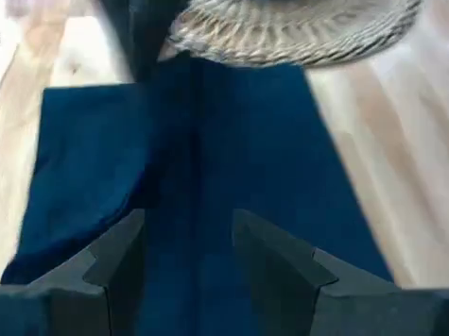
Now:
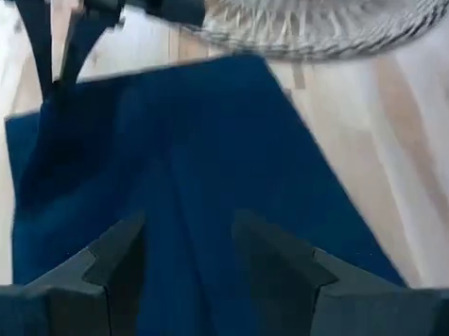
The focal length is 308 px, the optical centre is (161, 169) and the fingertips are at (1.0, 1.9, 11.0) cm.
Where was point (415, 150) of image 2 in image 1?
[396, 152]
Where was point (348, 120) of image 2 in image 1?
[329, 123]
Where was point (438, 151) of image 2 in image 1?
[418, 153]
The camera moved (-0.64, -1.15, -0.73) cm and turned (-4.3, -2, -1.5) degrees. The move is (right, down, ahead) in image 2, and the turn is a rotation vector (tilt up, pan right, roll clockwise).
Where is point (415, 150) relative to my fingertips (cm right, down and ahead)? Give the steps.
In image 1: (396, 152)
Lens distortion: small
Without the rotation = (396, 152) rotated by (4.3, 2, 1.5) degrees = (416, 134)
Shift in y = 134 - 150 = -16 px
Pixels from centre = 134 - 169 = -35 px
Depth = (focal length · move down - pixels from centre · move ahead) / shift = (308 · (-1.15) - (-35) · (-0.73)) / (-16) = (-354.2 - 25.55) / (-16) = -379.75 / (-16) = 23.7 cm
Right of the camera ≈ 19.8 cm
Down from the camera ≈ -1.5 cm
Offset = (right, down, depth) - fingertips = (19.8, -1.5, 23.7) - (1.0, 1.9, 11.0) = (18.8, -3.4, 12.7) cm
Between the fingers? no
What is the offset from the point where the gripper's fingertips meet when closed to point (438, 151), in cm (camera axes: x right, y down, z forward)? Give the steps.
In image 1: (418, 153)
Lens distortion: small
Without the rotation = (418, 153) rotated by (4.3, 2, 1.5) degrees = (439, 136)
Shift in y = 136 - 151 = -15 px
Pixels from centre = 136 - 169 = -33 px
Depth = (focal length · move down - pixels from centre · move ahead) / shift = (308 · (-1.15) - (-33) · (-0.73)) / (-15) = (-354.2 - 24.09) / (-15) = -378.29 / (-15) = 25.2 cm
Right of the camera ≈ 23.0 cm
Down from the camera ≈ -1.5 cm
Offset = (right, down, depth) - fingertips = (23.0, -1.5, 25.2) - (1.0, 1.9, 11.0) = (22.0, -3.4, 14.2) cm
Between the fingers? no
